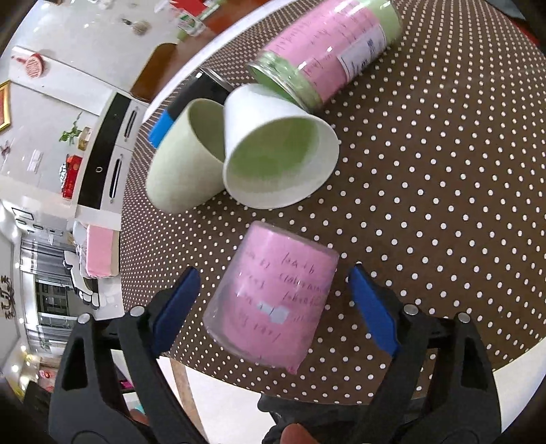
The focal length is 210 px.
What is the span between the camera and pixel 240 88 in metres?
0.15

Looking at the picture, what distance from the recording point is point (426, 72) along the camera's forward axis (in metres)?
0.11

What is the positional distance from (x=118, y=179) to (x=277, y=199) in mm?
1264

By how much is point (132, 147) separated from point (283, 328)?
57.88 inches

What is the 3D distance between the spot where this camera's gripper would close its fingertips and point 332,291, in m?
0.04

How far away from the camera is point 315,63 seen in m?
0.11

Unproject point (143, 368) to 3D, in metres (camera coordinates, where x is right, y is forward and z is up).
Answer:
(-0.040, 0.041, -0.048)

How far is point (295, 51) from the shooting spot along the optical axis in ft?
0.36

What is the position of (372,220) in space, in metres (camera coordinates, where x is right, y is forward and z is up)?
(0.063, 0.126, -0.006)

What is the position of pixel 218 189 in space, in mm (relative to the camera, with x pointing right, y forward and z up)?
(-48, 179, 19)

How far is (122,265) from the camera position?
0.36 m

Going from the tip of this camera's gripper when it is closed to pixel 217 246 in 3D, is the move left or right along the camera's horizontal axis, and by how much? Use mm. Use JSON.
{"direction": "left", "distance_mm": 56}

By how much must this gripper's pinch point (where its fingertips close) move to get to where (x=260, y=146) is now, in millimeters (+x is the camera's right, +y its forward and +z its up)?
(-10, 0, 77)

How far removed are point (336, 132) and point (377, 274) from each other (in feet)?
0.36

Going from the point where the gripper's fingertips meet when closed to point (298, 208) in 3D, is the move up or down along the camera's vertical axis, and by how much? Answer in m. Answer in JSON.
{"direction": "up", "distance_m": 0.039}

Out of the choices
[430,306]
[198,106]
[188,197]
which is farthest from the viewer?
[188,197]

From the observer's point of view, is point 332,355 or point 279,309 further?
point 332,355

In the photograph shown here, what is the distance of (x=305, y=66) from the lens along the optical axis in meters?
0.11

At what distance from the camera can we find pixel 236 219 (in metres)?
0.19

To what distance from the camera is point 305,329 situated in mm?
96

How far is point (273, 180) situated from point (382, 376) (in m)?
0.16

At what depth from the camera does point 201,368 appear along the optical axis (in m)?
0.18

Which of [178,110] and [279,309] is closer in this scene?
[279,309]

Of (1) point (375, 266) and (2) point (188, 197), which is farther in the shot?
(2) point (188, 197)

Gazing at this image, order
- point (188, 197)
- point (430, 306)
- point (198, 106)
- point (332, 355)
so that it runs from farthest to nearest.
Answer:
1. point (188, 197)
2. point (198, 106)
3. point (332, 355)
4. point (430, 306)

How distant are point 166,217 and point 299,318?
0.25 metres

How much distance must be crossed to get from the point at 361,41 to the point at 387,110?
0.187 feet
